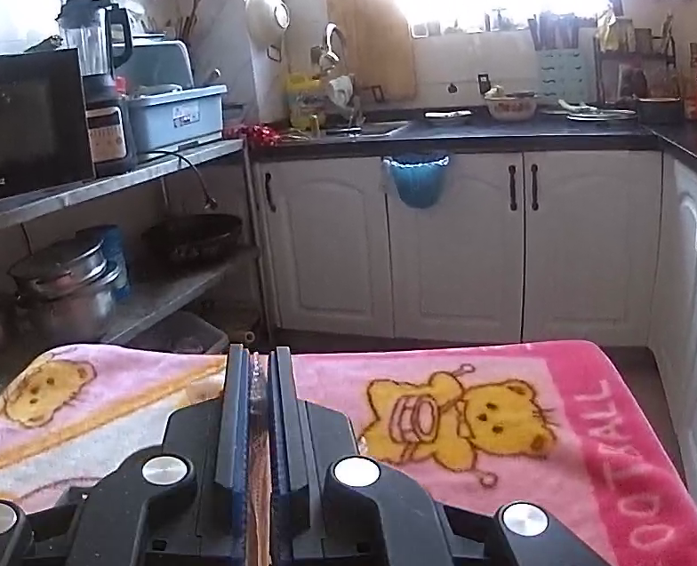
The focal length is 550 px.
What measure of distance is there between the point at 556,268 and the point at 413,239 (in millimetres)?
436

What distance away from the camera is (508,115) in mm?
1690

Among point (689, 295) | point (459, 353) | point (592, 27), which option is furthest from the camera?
point (592, 27)

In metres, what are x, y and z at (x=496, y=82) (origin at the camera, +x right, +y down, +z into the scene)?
(0.565, -0.717, 1.864)

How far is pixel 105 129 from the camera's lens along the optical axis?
1.115 metres

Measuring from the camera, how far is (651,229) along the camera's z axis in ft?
4.476

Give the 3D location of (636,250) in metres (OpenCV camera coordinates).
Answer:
(0.828, -0.072, 1.399)

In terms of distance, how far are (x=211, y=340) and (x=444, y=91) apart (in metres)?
1.253

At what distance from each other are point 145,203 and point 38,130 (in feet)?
3.049

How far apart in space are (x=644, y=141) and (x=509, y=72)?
700mm

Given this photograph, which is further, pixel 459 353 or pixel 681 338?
pixel 681 338

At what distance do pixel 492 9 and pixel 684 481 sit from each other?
1686 mm

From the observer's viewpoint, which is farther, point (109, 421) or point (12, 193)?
point (12, 193)

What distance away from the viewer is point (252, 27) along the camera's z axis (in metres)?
1.806

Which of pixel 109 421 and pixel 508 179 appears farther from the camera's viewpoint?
pixel 508 179

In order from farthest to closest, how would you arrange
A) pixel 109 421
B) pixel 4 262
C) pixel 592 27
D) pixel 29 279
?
pixel 592 27, pixel 4 262, pixel 29 279, pixel 109 421

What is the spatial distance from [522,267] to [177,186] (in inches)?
46.14

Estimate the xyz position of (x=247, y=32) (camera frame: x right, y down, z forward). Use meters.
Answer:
(-0.344, -0.900, 1.793)

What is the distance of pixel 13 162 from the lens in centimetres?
80.5

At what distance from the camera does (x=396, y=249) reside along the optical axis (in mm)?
1637

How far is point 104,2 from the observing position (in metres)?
1.043

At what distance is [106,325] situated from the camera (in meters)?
1.138

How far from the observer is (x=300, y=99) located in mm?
1996
